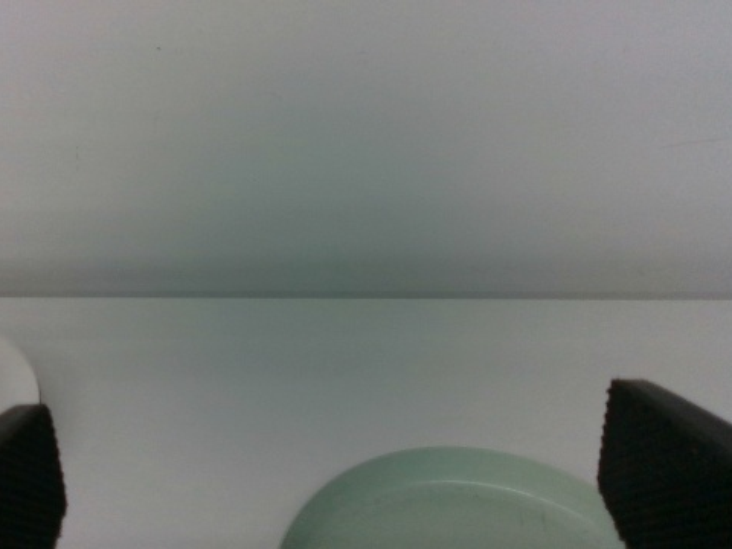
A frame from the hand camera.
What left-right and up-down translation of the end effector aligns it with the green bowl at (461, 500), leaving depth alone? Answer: Right by 3.2 in; down by 7.2 in
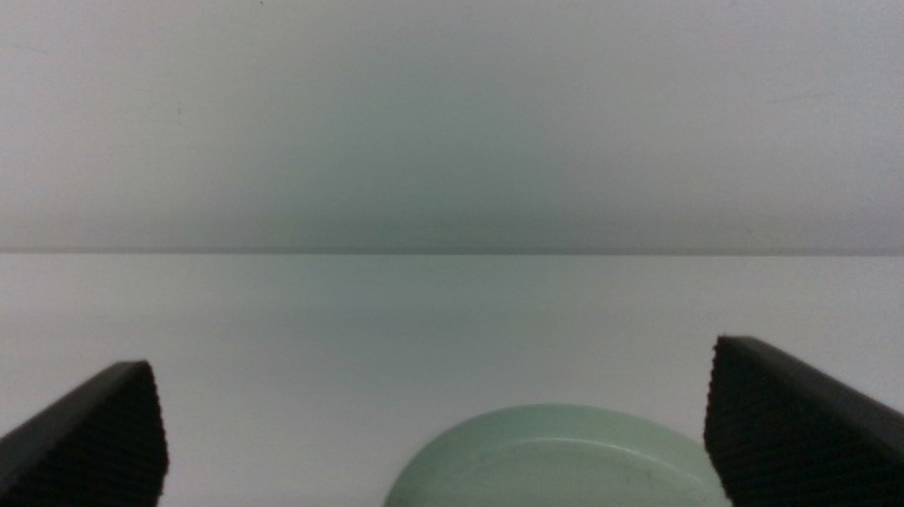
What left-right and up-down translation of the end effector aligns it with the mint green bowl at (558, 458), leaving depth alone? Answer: Right by 3.0 in; down by 7.2 in
